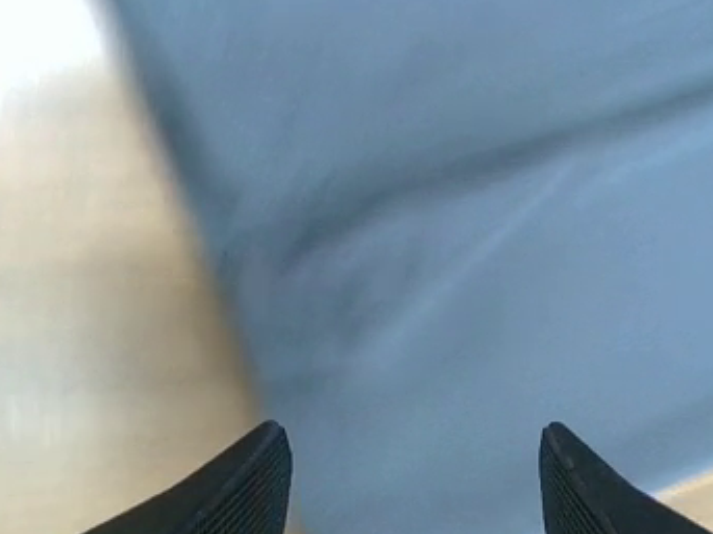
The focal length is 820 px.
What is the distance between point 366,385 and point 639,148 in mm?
96

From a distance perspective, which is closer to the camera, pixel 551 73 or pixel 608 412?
pixel 551 73

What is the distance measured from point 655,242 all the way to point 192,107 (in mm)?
126

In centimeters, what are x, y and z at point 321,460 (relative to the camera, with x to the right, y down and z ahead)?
(-0.9, 5.1, 21.5)

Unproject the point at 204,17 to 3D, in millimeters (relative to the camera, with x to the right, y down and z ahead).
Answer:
(-33, -55, 191)

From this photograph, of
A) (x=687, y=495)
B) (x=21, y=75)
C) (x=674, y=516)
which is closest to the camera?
(x=674, y=516)

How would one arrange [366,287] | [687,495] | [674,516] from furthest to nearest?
[687,495]
[366,287]
[674,516]

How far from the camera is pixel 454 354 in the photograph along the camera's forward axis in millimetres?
216

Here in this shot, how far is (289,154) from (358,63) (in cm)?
2.7

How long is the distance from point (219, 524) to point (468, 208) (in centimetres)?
12.6

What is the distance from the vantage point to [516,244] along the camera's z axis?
21.3cm

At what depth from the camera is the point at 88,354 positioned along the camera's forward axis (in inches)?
7.87

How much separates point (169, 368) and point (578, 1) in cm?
13.6

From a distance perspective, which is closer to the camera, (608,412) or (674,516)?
(674,516)

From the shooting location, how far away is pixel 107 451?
0.673 ft

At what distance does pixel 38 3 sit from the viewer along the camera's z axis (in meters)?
0.18

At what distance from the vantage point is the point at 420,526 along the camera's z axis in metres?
0.22

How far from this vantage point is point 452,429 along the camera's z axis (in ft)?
0.72

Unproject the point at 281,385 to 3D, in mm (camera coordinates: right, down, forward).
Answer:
(-19, 30, 209)

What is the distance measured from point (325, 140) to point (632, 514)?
129 mm

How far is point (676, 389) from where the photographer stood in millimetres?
228

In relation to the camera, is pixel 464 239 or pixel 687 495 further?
pixel 687 495

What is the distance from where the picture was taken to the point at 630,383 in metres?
0.23
